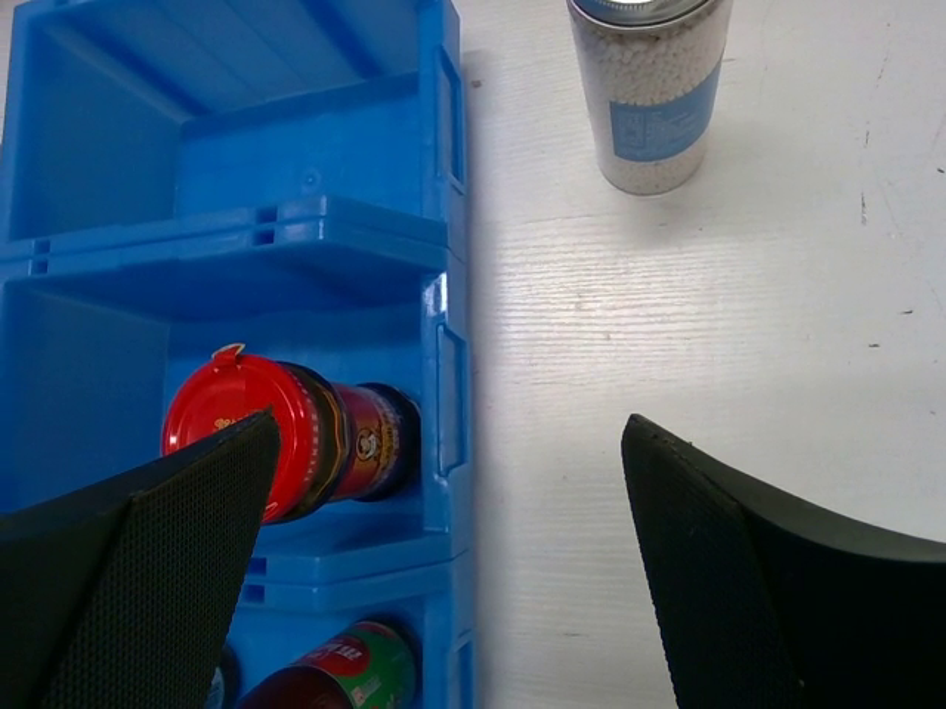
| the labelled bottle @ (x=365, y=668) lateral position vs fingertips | 4 cm to the left |
